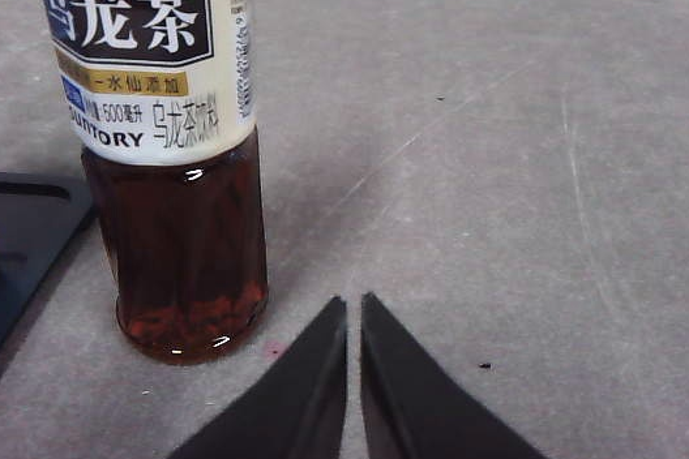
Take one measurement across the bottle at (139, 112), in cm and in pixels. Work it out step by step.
True span ≈ 5.6 cm
Opposite edges: (71, 116), (252, 106)
Apparent span = √((252 − 71)² + (116 − 106)²) = 181 px
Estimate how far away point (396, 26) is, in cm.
56.0
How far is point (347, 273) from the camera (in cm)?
29.0
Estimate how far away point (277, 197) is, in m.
0.336
